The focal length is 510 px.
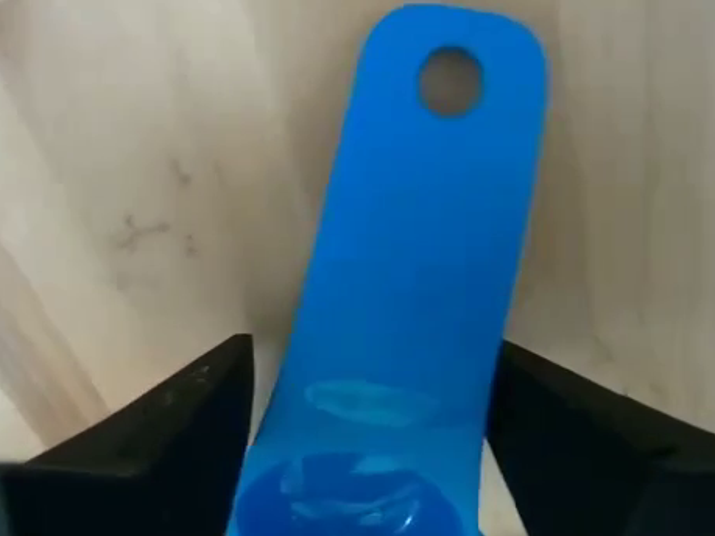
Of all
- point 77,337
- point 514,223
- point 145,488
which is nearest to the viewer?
point 145,488

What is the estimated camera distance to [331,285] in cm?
8.5

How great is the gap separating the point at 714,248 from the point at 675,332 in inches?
0.81

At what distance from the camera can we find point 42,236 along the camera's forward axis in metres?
0.106

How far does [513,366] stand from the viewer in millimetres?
89

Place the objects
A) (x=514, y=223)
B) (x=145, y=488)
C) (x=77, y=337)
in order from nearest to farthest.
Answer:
(x=145, y=488) → (x=514, y=223) → (x=77, y=337)

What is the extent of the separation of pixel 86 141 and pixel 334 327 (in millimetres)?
62

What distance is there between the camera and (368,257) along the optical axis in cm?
8.4

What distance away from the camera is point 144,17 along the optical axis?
0.281ft

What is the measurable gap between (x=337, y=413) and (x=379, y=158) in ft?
0.143

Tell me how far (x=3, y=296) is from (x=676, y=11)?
14.7cm

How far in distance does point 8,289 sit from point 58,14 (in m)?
0.064

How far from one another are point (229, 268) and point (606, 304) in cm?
8.2

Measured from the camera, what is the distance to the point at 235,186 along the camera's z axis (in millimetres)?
100

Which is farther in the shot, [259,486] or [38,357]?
[38,357]

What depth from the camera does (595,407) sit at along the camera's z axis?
0.071 metres

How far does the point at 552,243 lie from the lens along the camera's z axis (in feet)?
0.346

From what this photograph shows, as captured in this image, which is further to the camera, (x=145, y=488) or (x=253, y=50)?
(x=253, y=50)

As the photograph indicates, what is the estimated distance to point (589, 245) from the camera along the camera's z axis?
0.106 metres

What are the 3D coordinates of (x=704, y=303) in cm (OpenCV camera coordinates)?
(7.3, 0.7, 11.2)

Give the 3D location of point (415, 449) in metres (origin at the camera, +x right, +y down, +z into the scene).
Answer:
(0.010, 0.031, 0.087)

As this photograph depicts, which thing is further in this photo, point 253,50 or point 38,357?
point 38,357

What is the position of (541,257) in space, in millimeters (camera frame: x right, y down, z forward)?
(38, -2, 107)
